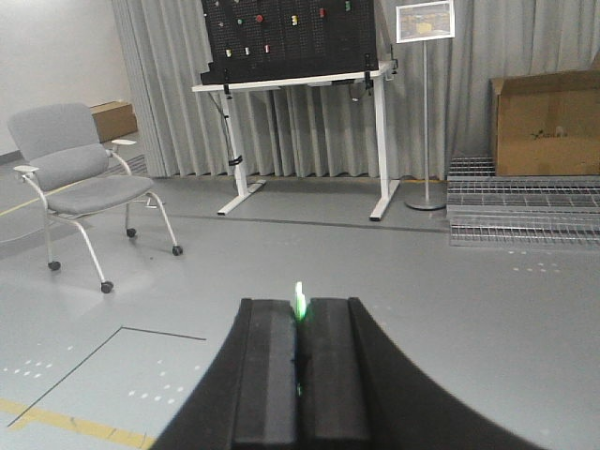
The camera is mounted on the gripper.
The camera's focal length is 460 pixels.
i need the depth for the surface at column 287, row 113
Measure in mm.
Around 3369 mm.
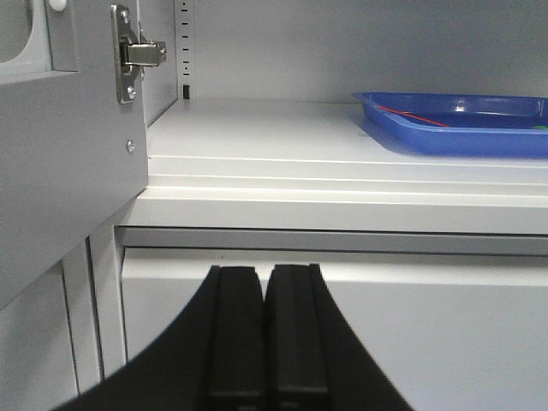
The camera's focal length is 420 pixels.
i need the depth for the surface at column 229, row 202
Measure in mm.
Around 320 mm.
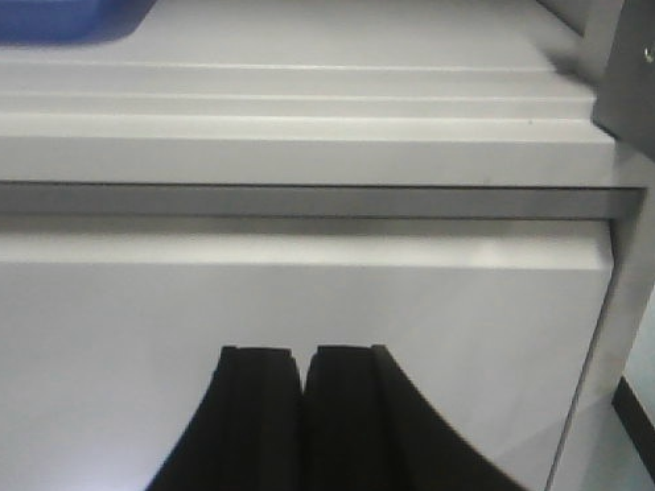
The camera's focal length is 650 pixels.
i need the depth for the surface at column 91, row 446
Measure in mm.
Around 375 mm.
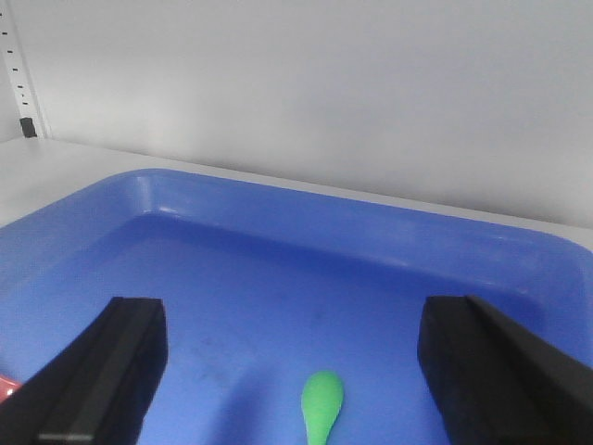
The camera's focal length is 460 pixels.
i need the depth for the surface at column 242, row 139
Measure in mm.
Around 430 mm.
